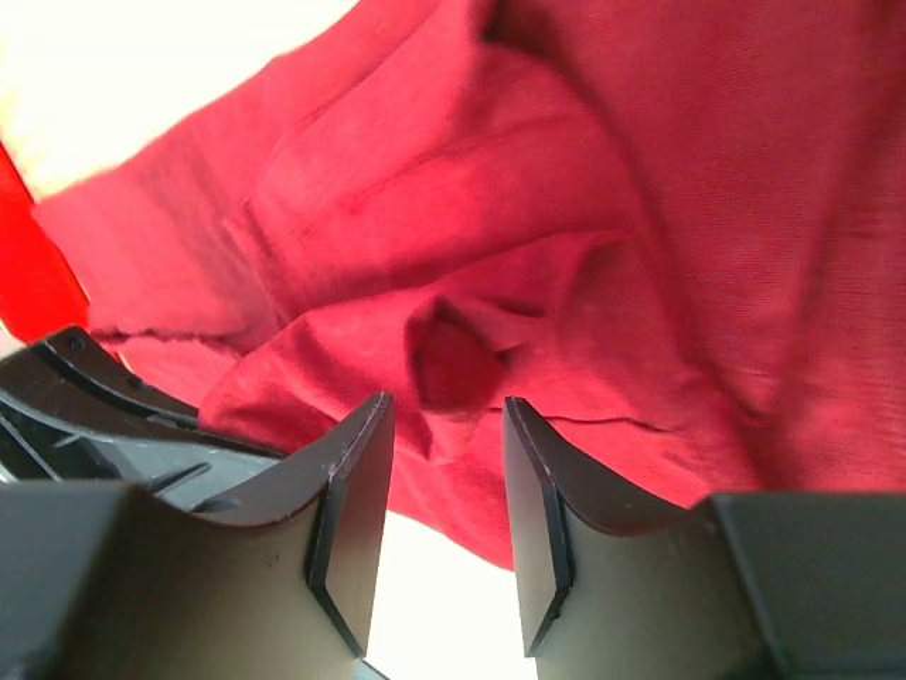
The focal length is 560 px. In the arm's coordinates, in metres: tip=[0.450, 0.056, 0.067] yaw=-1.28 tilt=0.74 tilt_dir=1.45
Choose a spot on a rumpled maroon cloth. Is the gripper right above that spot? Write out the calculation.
Rumpled maroon cloth: pixel (566, 255)
Where the gripper would land: (521, 347)
Offset right in the picture ≈ 0.011 m
Offset up in the picture ≈ 0.034 m
Picture right, in the arm's axes = (cos(yaw), sin(yaw)) = (cos(-1.28), sin(-1.28)) = (0.287, -0.958)
Picture up, in the arm's axes = (-sin(yaw), cos(yaw)) = (0.958, 0.287)
Move = offset right × picture right + offset up × picture up = 0.011 × (0.287, -0.958) + 0.034 × (0.958, 0.287) = (0.036, -0.001) m
New position = tip + move = (0.450, 0.056) + (0.036, -0.001) = (0.486, 0.055) m
Distance to move = √(0.036² + (-0.001)²) = 0.036 m
Lined up (within 0.02 m)? 0.036 ≥ 0.02, so no
